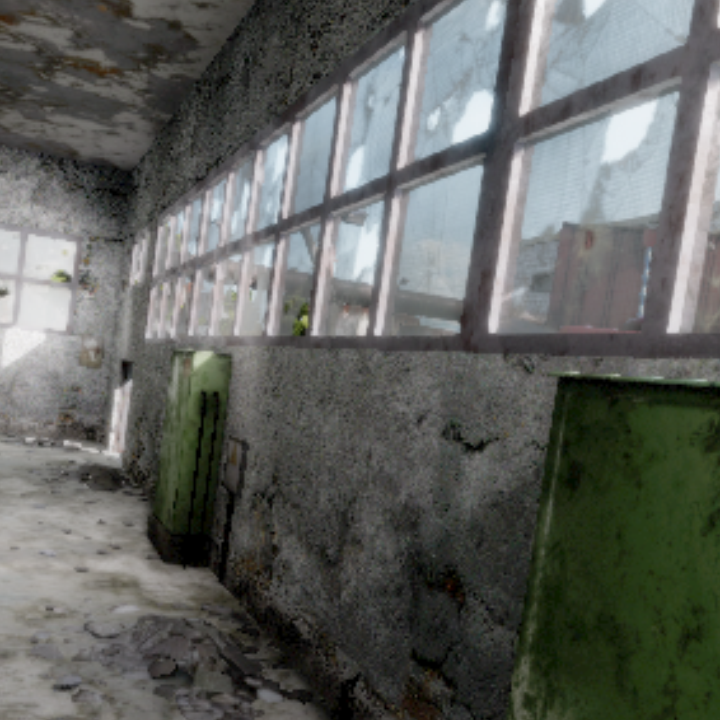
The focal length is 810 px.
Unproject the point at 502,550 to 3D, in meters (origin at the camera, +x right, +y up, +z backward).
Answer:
(0.70, -0.98, -4.16)

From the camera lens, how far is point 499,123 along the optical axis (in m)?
4.88

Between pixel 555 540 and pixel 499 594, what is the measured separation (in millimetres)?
1159

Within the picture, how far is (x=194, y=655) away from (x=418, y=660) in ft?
6.62

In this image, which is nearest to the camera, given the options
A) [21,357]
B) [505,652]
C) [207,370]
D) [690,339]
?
[690,339]

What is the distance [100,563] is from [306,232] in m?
17.3

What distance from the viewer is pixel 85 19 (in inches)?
451

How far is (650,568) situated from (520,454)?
151cm

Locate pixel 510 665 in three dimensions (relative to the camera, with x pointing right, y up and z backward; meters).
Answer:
(0.71, -1.50, -3.96)

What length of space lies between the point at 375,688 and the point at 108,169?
1773cm

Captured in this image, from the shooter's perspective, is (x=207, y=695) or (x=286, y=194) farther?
(x=286, y=194)

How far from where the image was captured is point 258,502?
7.83 m

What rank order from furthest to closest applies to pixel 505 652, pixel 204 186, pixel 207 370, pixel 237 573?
pixel 204 186, pixel 207 370, pixel 237 573, pixel 505 652

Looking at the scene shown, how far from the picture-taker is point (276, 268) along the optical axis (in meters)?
8.43

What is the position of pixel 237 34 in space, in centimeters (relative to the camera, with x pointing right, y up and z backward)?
(-170, 430, -1117)

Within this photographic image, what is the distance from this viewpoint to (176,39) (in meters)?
11.9

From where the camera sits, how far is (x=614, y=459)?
2882 mm

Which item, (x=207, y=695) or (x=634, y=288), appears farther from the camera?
(x=634, y=288)

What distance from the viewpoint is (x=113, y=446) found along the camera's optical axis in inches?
732

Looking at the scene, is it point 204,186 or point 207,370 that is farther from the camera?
point 204,186

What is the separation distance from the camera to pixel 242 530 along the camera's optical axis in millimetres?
8157

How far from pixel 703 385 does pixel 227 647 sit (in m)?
4.60

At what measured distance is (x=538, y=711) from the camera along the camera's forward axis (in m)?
3.02
